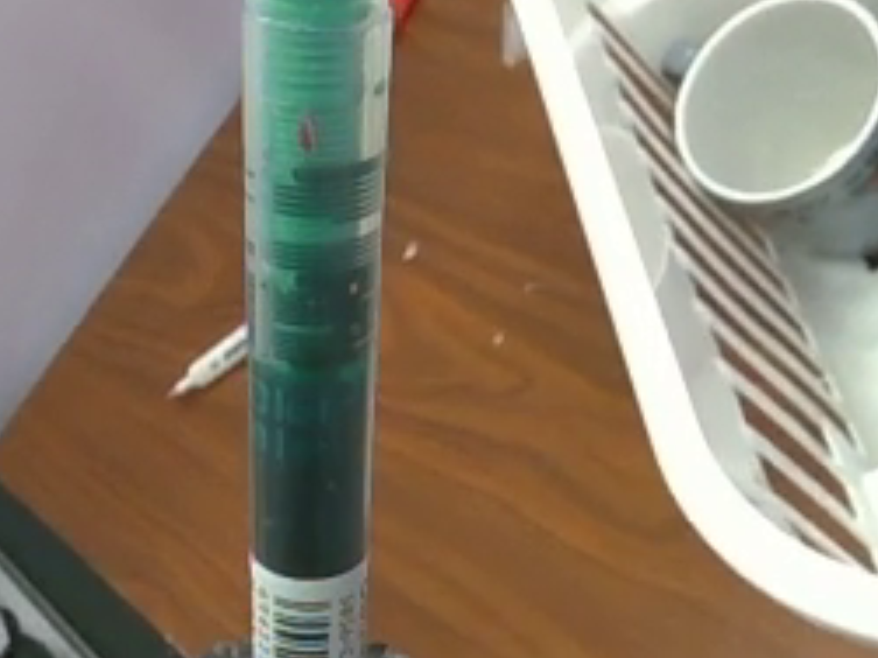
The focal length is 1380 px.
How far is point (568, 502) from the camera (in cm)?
53.2
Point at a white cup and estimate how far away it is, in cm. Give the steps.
Position in the image: (799, 110)
Opposite edges: (744, 12), (864, 253)
Apparent span = sqrt((864 - 744)^2 + (253 - 12)^2) = 269 px
Real span: about 9.1 cm
Depth = focal length * real span / apparent span = 1380 * 9.1 / 269 = 46.7 cm
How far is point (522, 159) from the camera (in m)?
0.639
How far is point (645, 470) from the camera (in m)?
0.514
